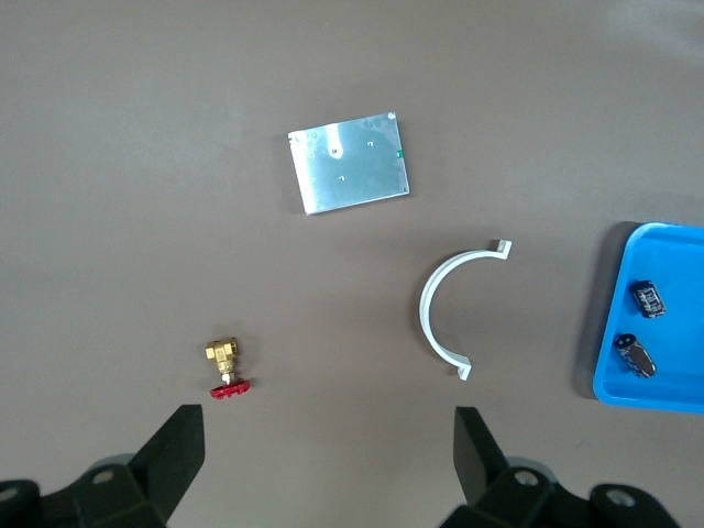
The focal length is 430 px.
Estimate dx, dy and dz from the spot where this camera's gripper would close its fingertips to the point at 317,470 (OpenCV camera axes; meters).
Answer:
(-0.046, 0.234, 0.459)

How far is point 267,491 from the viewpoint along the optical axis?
0.624 m

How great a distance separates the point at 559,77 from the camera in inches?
21.72

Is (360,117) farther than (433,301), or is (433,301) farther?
(433,301)

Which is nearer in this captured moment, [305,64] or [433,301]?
[305,64]

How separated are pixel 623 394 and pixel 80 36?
857 millimetres

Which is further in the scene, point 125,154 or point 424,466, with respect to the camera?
point 424,466

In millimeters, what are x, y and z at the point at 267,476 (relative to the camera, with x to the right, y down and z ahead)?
(-128, 304, 620)

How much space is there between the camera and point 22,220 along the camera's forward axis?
1.759ft

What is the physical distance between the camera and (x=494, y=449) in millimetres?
120

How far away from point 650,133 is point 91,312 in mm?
787

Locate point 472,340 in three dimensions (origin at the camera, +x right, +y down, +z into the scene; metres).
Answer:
(0.166, 0.102, 0.605)

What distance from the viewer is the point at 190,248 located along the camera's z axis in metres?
0.557

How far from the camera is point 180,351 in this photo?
580mm

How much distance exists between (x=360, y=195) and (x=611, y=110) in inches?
14.11

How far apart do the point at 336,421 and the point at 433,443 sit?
15.0 cm

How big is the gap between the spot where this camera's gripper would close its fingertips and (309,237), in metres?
0.418

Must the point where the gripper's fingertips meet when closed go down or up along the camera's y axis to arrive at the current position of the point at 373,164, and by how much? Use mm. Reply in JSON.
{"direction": "up", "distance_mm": 188}

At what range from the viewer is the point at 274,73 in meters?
0.528

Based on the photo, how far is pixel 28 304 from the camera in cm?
55.4

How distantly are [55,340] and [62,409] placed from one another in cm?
10.0

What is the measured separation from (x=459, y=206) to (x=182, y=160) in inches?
14.34

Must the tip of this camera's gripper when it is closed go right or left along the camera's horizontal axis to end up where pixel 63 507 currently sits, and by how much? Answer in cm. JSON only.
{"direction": "left", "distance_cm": 5.9}

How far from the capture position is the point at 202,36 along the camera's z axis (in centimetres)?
51.5

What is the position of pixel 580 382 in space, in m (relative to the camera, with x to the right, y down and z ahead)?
(0.333, 0.168, 0.627)
